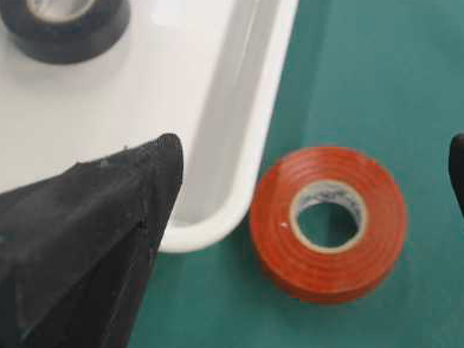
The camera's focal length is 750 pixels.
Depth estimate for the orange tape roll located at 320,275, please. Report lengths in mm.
340 mm.
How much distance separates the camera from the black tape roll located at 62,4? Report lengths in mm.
417 mm.
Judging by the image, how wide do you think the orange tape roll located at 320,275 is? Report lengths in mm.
73 mm.
